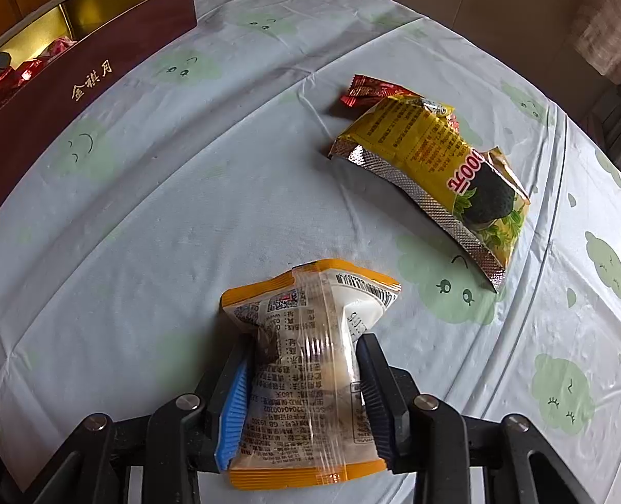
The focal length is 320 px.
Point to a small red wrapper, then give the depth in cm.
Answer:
(372, 90), 17.9 cm

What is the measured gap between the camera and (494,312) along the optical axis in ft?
0.47

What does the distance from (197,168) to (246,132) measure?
0.04m

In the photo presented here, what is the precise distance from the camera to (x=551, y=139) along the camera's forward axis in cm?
21.2

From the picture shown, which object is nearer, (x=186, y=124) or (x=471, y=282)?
(x=471, y=282)

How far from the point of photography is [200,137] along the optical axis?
0.17 metres

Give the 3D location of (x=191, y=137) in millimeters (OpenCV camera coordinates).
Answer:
(-69, -67, 167)

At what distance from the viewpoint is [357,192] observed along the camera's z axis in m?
0.16

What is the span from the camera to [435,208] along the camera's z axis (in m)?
0.15

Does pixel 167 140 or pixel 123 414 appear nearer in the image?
pixel 123 414

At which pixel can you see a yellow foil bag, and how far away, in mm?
(436,166), 141 mm

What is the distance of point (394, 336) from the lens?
0.13m

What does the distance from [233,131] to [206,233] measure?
6.8 centimetres

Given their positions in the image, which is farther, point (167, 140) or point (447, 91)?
point (447, 91)

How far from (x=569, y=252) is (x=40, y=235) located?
335 mm

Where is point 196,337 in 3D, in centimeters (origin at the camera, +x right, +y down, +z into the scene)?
(-4.7, 3.5, 12.2)

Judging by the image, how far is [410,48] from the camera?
235mm

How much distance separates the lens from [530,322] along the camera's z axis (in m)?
0.14

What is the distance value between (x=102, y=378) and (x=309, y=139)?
0.16m
